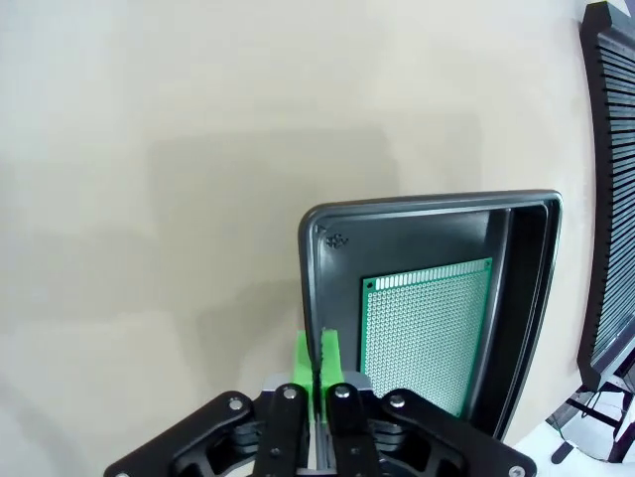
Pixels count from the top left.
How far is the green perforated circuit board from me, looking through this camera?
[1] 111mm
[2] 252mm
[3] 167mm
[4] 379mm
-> 3
